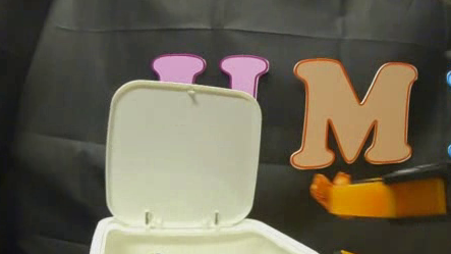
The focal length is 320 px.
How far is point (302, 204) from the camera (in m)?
0.723
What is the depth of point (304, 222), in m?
0.719
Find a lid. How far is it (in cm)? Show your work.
Pixel: (181, 127)
Opposite edges: (106, 151), (259, 160)
Apparent size = √((259 − 106)² + (160 − 151)²) = 153 px
True size ≈ 17.9 cm
Distance from the camera = focal length × true size ÷ apparent size = 320 × 17.9 ÷ 153 = 37.4 cm
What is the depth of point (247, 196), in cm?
38.4
